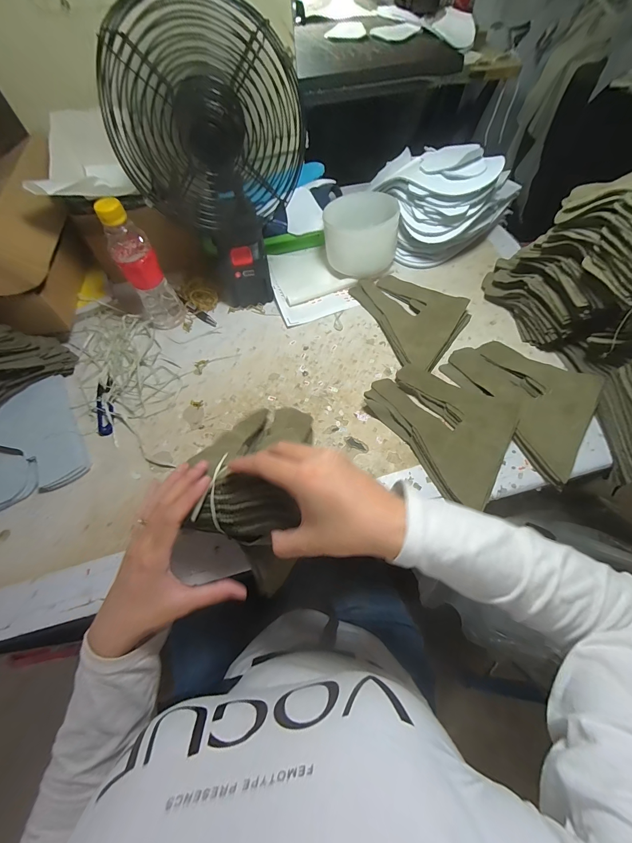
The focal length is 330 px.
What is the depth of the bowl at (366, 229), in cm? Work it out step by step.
Endpoints: (360, 191), (360, 280)
Physical span ≈ 15.3 cm
Apparent span = 280 - 191 = 89 px
Depth = focal length × physical span / apparent span = 330 × 15.3 / 89 = 56.7 cm
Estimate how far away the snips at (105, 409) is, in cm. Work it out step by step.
Endpoints: (107, 377), (111, 435)
Physical span ≈ 8.5 cm
Apparent span = √((111 - 107)² + (435 - 377)²) = 58 px
Depth = focal length × physical span / apparent span = 330 × 8.5 / 58 = 48.4 cm
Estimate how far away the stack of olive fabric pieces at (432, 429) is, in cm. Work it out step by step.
Endpoints: (363, 398), (506, 452)
Physical span ≈ 19.9 cm
Apparent span = √((506 - 363)² + (452 - 398)²) = 153 px
Depth = focal length × physical span / apparent span = 330 × 19.9 / 153 = 42.9 cm
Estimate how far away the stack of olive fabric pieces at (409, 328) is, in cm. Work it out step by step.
Endpoints: (350, 289), (465, 326)
Physical span ≈ 19.4 cm
Apparent span = √((465 - 350)² + (326 - 289)²) = 121 px
Depth = focal length × physical span / apparent span = 330 × 19.4 / 121 = 52.9 cm
